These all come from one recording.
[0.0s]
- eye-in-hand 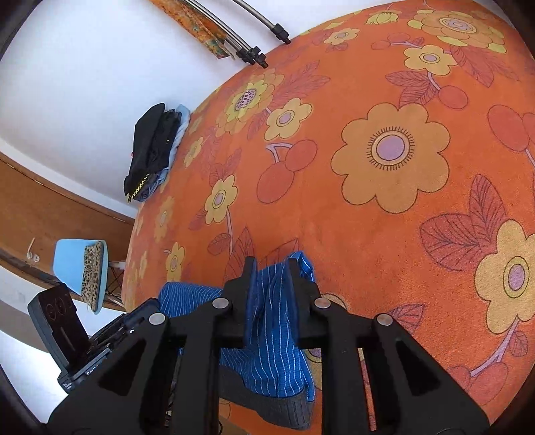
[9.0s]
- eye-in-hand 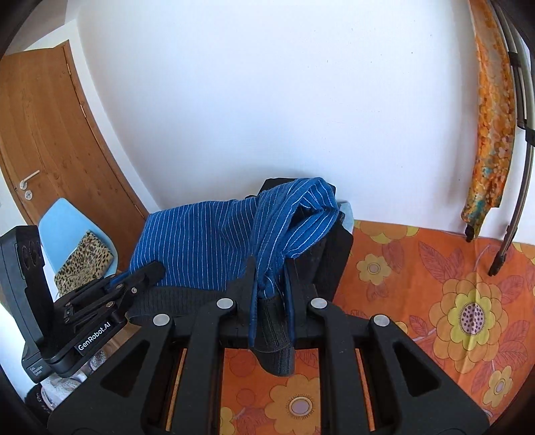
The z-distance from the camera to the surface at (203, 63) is 383 millimeters.
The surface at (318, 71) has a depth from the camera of 280 millimeters.
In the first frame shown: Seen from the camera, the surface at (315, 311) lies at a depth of 73 millimeters.
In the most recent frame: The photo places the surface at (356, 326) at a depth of 65 millimeters.
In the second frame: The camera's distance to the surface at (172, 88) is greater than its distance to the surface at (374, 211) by 99 millimeters.
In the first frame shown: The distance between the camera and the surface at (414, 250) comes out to 106 millimeters.
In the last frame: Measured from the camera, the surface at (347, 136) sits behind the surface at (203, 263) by 177 millimeters.
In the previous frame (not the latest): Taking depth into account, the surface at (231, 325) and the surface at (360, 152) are 157 millimeters apart.
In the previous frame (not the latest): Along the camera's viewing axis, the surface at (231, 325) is 70 millimeters out.
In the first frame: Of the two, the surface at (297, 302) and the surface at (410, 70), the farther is the surface at (410, 70).
